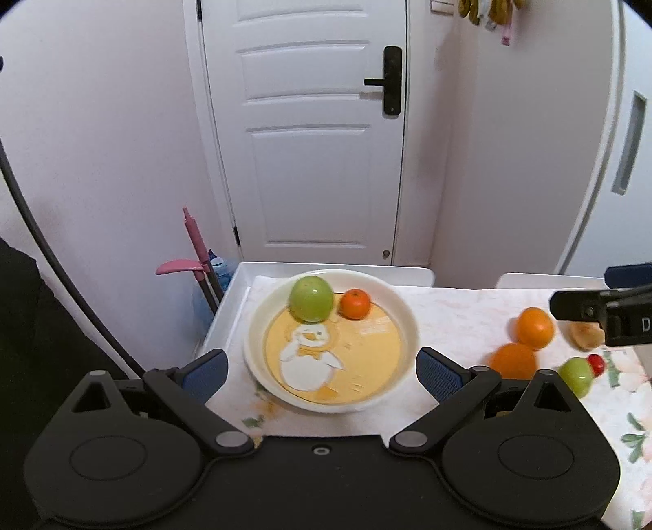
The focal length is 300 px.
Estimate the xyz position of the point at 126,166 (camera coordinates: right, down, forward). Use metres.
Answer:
(-0.556, -0.333, 0.694)

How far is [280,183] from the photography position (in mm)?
1253

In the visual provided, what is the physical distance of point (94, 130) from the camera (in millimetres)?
530

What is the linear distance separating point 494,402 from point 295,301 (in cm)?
29.0

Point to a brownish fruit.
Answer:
(585, 335)

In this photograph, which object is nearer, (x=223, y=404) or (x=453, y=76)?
(x=223, y=404)

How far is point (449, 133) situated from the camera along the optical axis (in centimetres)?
102.1

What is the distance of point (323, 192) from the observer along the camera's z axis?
1.268 meters

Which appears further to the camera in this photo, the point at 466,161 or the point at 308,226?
the point at 308,226

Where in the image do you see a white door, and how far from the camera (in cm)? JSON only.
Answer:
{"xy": [309, 143], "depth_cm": 112.3}

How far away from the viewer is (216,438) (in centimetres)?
6.0

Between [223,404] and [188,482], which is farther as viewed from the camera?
[223,404]

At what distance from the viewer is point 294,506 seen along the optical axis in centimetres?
4.3

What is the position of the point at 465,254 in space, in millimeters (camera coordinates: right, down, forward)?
(501, -104, 980)

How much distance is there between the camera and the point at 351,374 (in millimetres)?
324

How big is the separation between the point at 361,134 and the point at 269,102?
380 mm

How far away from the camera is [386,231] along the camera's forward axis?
1373 mm

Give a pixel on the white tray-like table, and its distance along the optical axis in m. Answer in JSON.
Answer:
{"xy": [244, 285], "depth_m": 0.419}

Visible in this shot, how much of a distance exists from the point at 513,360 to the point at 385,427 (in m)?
0.155

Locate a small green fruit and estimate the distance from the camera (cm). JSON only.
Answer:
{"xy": [575, 376], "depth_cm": 24.9}

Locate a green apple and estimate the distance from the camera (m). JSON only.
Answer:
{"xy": [311, 298], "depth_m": 0.353}

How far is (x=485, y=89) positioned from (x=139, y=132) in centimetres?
103.6

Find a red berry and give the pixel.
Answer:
[595,360]
